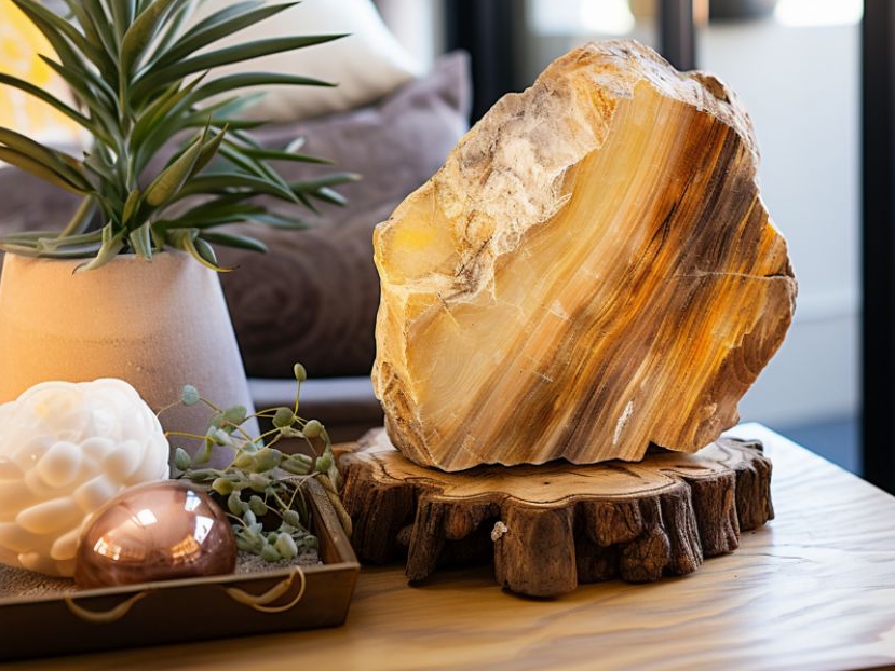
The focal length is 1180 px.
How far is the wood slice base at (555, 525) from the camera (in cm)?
83.1
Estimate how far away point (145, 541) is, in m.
0.735
